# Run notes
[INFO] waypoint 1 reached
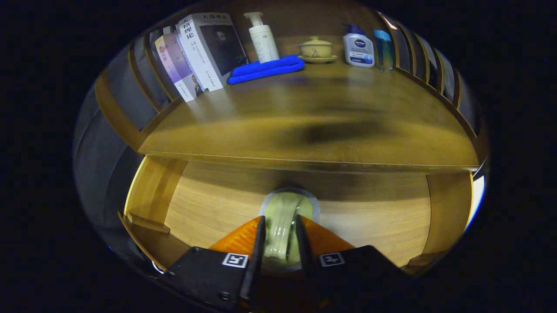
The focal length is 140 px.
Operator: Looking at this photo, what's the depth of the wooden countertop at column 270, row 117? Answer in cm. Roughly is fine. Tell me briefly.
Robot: I'd estimate 12 cm.
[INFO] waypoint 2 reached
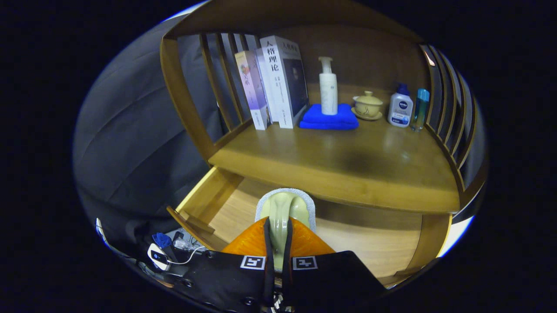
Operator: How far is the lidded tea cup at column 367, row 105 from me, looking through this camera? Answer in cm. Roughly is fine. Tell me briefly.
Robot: I'd say 28 cm.
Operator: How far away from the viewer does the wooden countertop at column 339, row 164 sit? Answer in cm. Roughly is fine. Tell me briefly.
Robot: The wooden countertop at column 339, row 164 sits about 21 cm away.
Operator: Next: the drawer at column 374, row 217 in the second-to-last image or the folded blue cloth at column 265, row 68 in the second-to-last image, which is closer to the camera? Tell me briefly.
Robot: It looks like the drawer is nearer.
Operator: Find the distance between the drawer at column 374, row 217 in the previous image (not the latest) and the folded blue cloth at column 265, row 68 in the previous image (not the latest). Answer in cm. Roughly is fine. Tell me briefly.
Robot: Around 30 cm, point to point.
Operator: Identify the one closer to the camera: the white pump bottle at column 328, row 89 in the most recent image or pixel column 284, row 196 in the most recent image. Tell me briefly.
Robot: pixel column 284, row 196 in the most recent image
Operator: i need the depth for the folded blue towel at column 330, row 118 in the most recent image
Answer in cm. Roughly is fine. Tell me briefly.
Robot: Around 30 cm.
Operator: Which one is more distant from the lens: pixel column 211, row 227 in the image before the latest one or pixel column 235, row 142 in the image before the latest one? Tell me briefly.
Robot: Pixel column 211, row 227 in the image before the latest one.
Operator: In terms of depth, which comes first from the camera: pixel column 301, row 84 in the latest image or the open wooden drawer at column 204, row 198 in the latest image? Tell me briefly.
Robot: Pretty sure it's the open wooden drawer at column 204, row 198 in the latest image.
